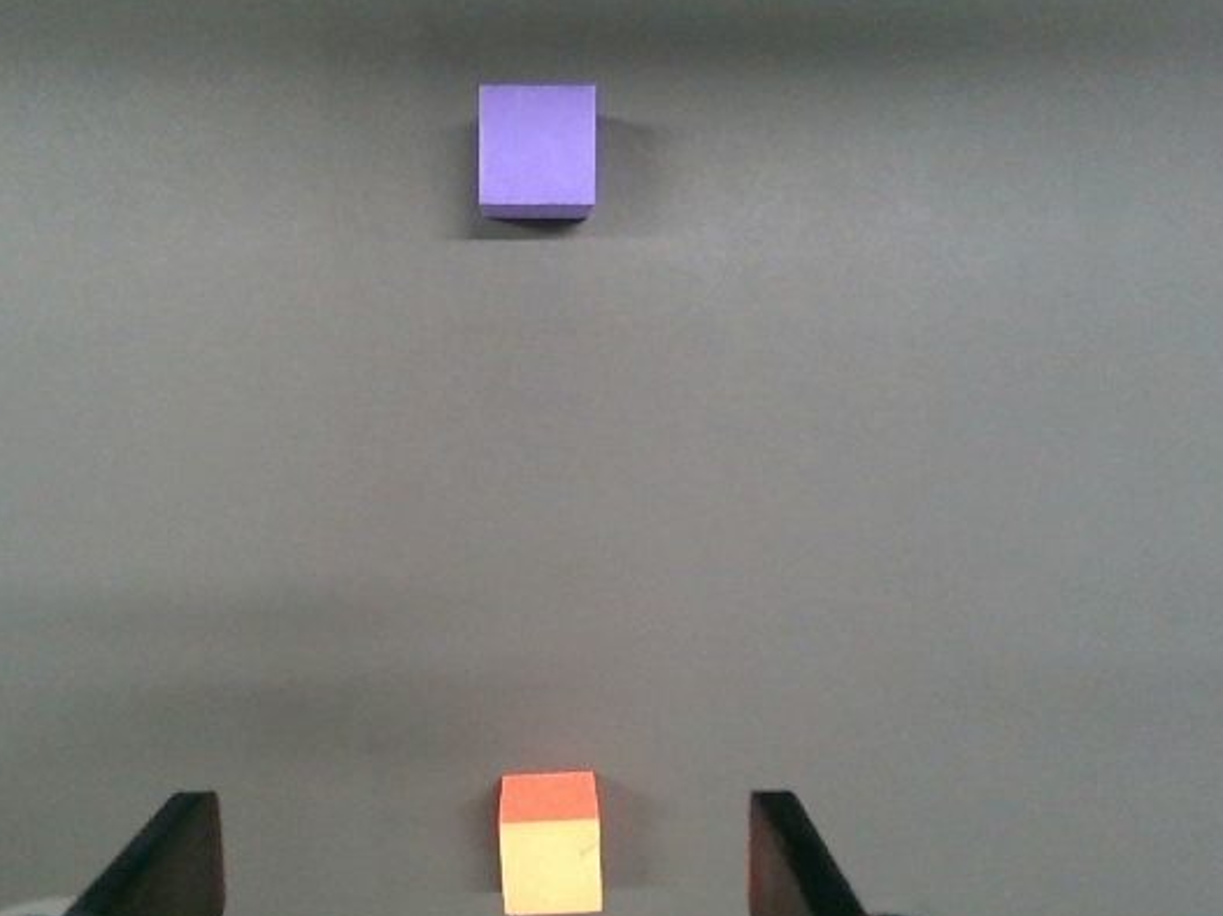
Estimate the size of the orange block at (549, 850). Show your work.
Real size ~ 8.5 cm
Edges: (547, 772), (552, 914)
Size in the image = sqrt((552 - 547)**2 + (914 - 772)**2) = 142 px
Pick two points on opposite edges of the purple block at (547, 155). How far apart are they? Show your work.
Real size ~ 6.4 cm
Edges: (477, 155), (598, 155)
Size in the image = 598 - 477 = 121 px
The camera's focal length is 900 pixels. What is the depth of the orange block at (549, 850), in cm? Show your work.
Distance = focal length * real size / size in the image = 900 * 8.5 / 142 = 53.9 cm
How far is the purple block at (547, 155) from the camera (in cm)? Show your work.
Distance = focal length * real size / size in the image = 900 * 6.4 / 121 = 47.6 cm
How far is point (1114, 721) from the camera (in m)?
0.589
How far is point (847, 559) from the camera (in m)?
0.570
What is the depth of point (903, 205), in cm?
53.0
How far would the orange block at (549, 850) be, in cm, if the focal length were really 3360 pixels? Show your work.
Distance = focal length * real size / size in the image = 3360 * 8.5 / 142 = 201.1 cm
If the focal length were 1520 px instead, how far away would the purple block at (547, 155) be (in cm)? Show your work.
Distance = focal length * real size / size in the image = 1520 * 6.4 / 121 = 80.4 cm
